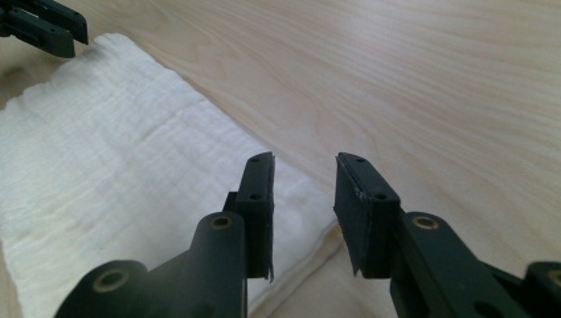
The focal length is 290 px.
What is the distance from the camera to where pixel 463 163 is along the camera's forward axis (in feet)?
0.455

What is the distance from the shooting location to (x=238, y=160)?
16.8 cm

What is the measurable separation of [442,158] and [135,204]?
0.560ft

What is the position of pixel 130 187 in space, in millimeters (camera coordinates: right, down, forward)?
(-92, 18, 177)

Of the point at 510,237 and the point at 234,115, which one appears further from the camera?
the point at 234,115

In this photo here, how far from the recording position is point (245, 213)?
0.236 feet

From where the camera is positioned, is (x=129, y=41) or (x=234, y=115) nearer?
(x=234, y=115)

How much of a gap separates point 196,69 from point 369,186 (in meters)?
0.195

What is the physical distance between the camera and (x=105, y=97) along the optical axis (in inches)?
9.04

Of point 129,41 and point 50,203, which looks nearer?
point 50,203

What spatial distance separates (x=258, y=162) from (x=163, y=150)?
0.113m

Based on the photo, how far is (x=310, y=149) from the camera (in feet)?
0.536

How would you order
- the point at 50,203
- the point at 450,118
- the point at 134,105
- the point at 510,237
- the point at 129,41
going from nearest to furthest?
1. the point at 510,237
2. the point at 450,118
3. the point at 50,203
4. the point at 134,105
5. the point at 129,41

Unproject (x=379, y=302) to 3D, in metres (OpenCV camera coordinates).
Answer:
(0.040, 0.058, 0.115)

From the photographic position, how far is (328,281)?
0.407ft

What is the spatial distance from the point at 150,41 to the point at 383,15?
210mm

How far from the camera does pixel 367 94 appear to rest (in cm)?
17.6

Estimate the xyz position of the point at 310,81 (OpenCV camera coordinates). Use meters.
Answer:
(0.020, -0.052, 0.193)

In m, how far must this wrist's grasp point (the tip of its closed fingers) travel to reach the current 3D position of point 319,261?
0.044

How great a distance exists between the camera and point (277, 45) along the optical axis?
0.223 metres

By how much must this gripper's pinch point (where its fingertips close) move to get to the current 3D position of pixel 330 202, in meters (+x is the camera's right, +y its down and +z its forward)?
(0.016, 0.015, 0.031)

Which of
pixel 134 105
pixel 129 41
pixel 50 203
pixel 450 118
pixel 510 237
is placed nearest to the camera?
pixel 510 237

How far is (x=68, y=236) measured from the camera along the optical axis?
167 mm

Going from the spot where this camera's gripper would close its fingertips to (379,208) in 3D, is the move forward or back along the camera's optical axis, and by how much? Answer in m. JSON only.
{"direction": "back", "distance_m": 0.041}

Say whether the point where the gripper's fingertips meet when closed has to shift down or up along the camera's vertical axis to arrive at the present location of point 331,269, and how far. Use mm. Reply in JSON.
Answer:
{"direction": "down", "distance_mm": 42}

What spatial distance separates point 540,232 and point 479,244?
0.077 feet
